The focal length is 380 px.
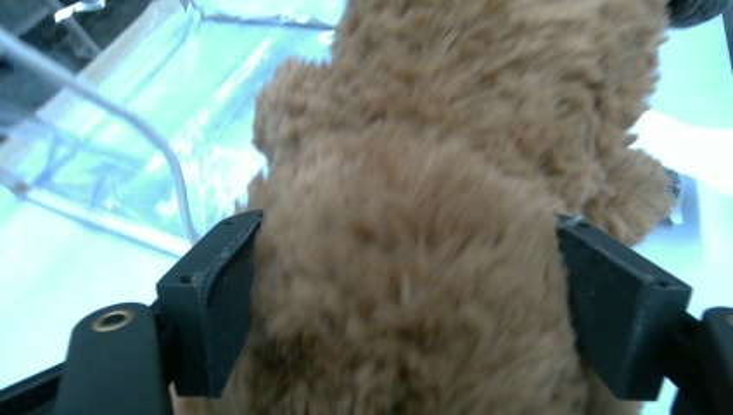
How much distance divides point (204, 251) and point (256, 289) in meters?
0.015

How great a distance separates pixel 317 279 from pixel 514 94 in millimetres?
74

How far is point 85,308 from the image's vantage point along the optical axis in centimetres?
23.2

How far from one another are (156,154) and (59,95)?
0.173m

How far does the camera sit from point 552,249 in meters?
0.085

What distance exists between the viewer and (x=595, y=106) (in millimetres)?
124

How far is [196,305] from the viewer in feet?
0.209

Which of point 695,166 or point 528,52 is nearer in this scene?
point 528,52

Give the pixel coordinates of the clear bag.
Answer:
(130,147)

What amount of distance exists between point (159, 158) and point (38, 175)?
0.113 meters

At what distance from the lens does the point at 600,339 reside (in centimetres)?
7.4

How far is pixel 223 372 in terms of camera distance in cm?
7.1

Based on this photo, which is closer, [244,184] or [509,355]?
[509,355]

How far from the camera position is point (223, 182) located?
26.6 cm

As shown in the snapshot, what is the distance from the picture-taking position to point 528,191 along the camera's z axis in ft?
0.301

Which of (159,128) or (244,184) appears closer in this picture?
(244,184)

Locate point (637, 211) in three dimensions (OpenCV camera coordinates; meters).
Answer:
(0.118, 0.002, 0.162)

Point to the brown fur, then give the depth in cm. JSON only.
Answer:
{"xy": [415, 173], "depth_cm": 8.9}

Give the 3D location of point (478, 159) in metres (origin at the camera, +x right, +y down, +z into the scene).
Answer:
(0.027, -0.012, 0.092)
